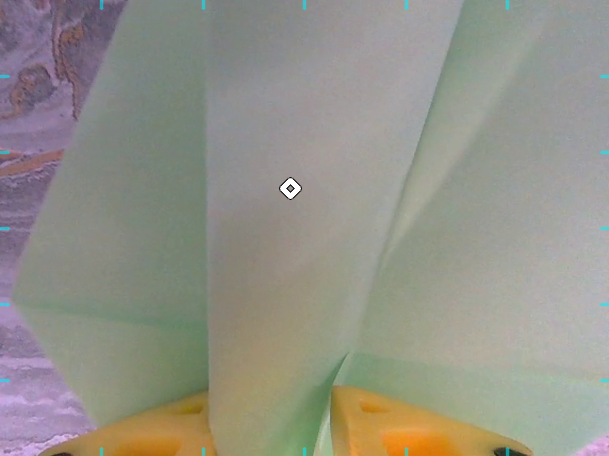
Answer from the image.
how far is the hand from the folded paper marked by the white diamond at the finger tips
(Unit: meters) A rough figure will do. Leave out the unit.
0.05
